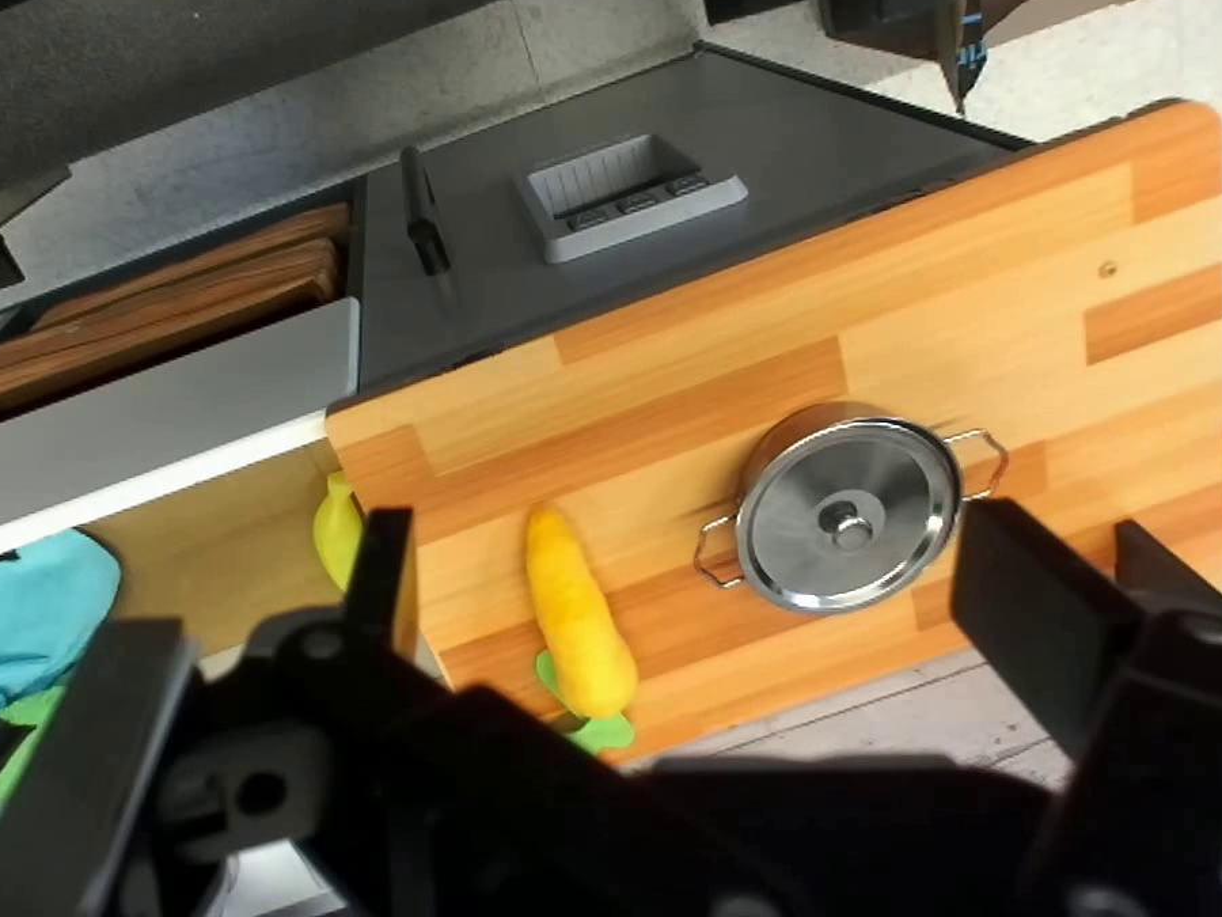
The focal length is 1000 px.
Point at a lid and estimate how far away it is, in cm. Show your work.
Location: (856, 493)
Edge pixels: (743, 567), (954, 462)
Size in the image = √((954 − 743)² + (567 − 462)²) = 236 px
True size ≈ 10.0 cm
Depth = focal length × true size / size in the image = 1000 × 10.0 / 236 = 42.4 cm
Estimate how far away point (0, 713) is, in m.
0.49
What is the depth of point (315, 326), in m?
0.55
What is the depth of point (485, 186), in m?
0.71
